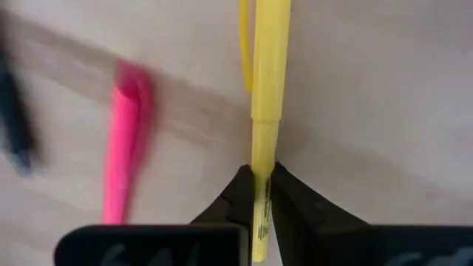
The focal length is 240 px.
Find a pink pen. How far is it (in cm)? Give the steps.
Pixel: (124, 148)
Edge pixels: (107, 141), (147, 145)
Apparent size = sqrt((147 - 107)^2 + (145 - 141)^2) = 40 px
Real size ≈ 1.9 cm
Depth = focal length * real size / apparent size = 240 * 1.9 / 40 = 11.4 cm
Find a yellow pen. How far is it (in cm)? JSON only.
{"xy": [269, 88], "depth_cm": 8.6}
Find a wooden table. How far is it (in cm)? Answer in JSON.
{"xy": [369, 88], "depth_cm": 8.6}
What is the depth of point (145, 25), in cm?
9.3
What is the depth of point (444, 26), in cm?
7.7
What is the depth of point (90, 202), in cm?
12.5
